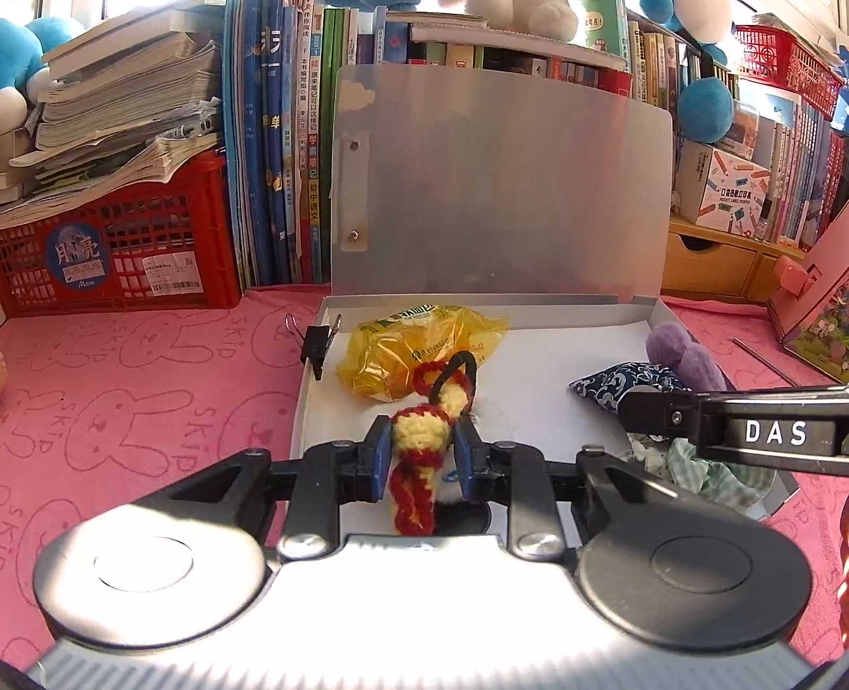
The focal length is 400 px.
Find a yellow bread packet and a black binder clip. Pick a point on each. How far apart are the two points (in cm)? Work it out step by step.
Yellow bread packet: pixel (384, 353), depth ≈ 21.7 cm
Black binder clip: pixel (317, 341), depth ≈ 24.1 cm
Difference in the image plane ≈ 4.5 cm
Depth difference = 24.1 − 21.7 = 2.4 cm
Total distance = √(difference in the image plane² + depth difference²) = √(4.5² + 2.4²) = 5.1 cm
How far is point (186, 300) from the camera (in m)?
0.324
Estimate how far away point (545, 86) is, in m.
0.281
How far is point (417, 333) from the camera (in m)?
0.230
